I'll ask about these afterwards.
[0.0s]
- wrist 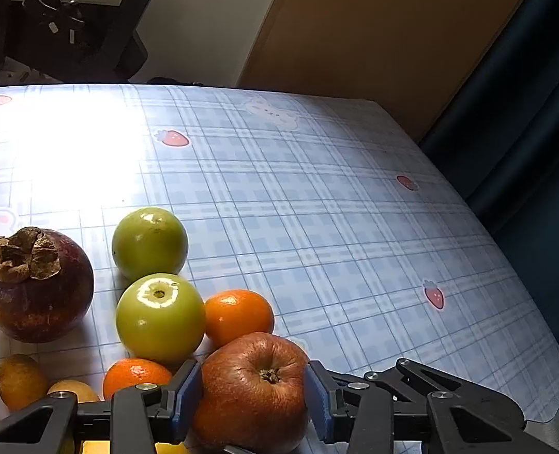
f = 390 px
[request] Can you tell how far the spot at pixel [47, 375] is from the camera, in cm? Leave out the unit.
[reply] 15.5
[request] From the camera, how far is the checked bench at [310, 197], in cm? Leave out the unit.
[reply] 33.1
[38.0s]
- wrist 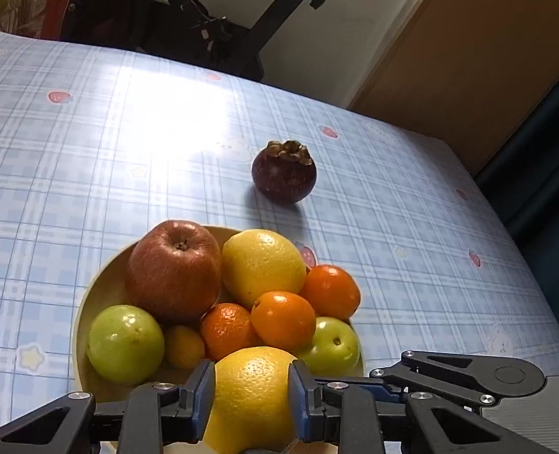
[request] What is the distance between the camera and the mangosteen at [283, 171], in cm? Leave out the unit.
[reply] 32.2
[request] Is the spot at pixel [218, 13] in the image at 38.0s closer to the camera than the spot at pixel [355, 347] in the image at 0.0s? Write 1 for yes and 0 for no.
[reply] 0
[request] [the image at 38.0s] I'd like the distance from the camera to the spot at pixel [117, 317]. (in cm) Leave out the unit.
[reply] 17.4
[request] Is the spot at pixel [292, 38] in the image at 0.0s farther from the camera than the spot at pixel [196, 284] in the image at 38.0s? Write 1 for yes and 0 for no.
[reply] 1
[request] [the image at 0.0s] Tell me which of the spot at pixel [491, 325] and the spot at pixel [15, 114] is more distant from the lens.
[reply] spot at pixel [491, 325]
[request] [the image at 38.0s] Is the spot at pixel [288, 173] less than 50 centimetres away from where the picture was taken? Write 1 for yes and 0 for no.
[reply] 1
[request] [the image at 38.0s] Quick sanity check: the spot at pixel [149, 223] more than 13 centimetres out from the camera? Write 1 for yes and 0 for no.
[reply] 1
